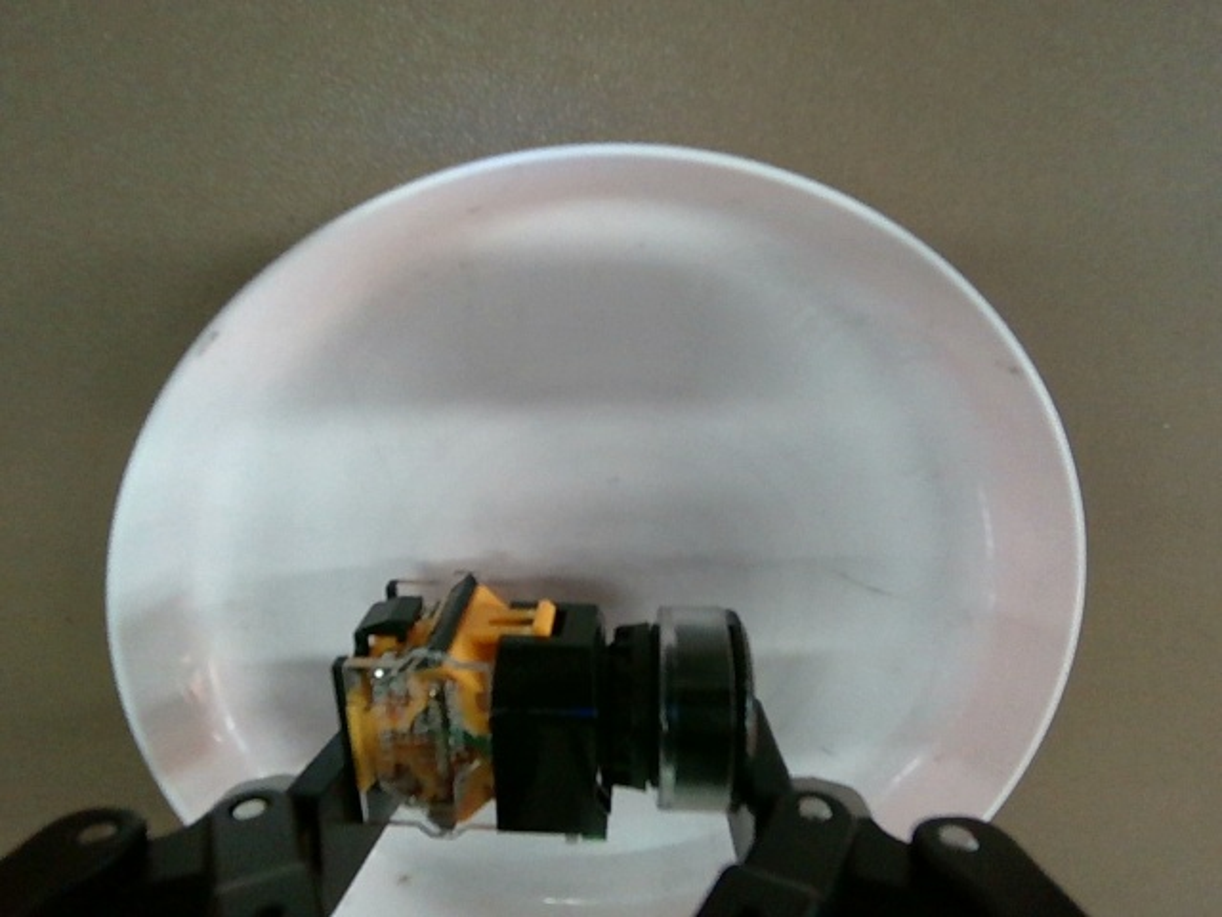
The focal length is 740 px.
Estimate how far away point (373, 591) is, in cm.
14.5
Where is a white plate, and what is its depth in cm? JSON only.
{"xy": [611, 383], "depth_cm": 13.8}
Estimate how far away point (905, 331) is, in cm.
13.2
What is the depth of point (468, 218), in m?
0.12
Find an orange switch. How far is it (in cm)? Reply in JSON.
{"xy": [545, 711], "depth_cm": 10.7}
